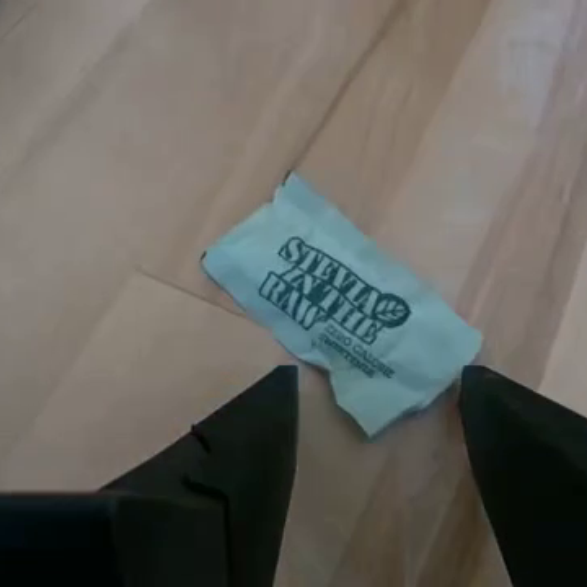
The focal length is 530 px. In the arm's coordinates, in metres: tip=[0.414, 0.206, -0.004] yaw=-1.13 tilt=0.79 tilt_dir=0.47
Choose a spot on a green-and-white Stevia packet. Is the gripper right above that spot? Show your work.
Green-and-white Stevia packet: pixel (341, 326)
Where the gripper would land: (377, 384)
Offset right in the picture: about -0.007 m
Offset up in the picture: about 0.012 m
Picture right, in the arm's axes = (cos(yaw), sin(yaw)) = (cos(-1.13), sin(-1.13)) = (0.427, -0.904)
Picture up, in the arm's axes = (-sin(yaw), cos(yaw)) = (0.904, 0.427)
Move = offset right * picture right + offset up * picture up = -0.007 * (0.427, -0.904) + 0.012 * (0.904, 0.427) = (0.008, 0.011) m
Target = tip + move = (0.414, 0.206) + (0.008, 0.011) = (0.422, 0.217) m
Length of the move = sqrt(0.008^2 + 0.011^2) = 0.014 m
Lined up (within 0.02 m)? 0.014 < 0.02, so yes
